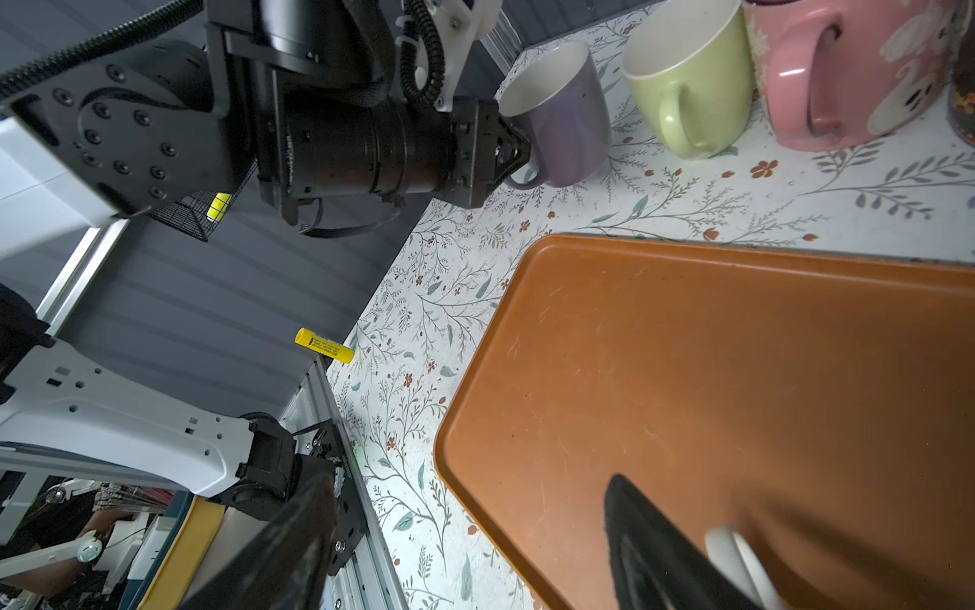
> Suppose the orange tray at (767,382) gets nudged to the left in the picture; would it end up more centred?
Yes
> If you push the pink mug at (851,60) sideways from its right side, as seen from the camera, does it move toward the gripper or away from the gripper?
Toward the gripper
> Judging sizes from this photo as if everything were the same distance away, would you overestimate or underestimate the size of the pink mug at (851,60) relative to the purple mug at (553,102)?
Overestimate
> Trimming a strip off just one side edge, which side, left or right, would you crop to cut out the purple mug at (553,102) but keep the pink mug at (851,60)?
Left
